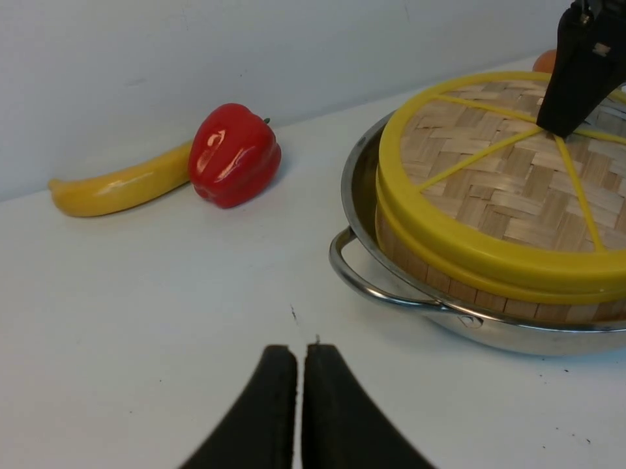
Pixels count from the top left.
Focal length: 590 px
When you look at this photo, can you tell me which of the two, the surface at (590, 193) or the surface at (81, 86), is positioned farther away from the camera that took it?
The surface at (81, 86), by depth.
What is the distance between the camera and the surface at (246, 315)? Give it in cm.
Around 42 centimeters.
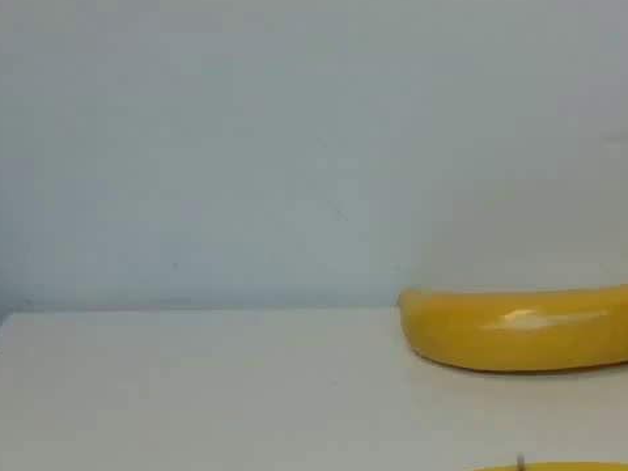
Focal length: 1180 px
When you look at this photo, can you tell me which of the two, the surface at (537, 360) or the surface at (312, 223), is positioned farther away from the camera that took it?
The surface at (312, 223), by depth.
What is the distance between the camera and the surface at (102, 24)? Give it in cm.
Around 56 centimeters.
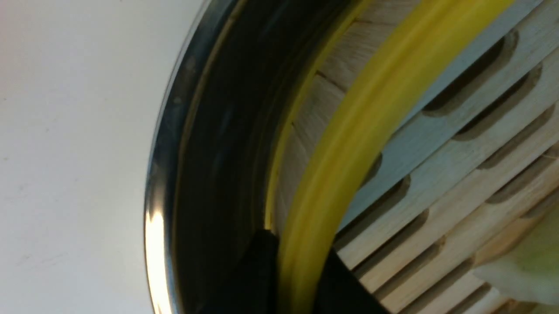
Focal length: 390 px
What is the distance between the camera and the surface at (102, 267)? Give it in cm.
Around 16 centimeters.
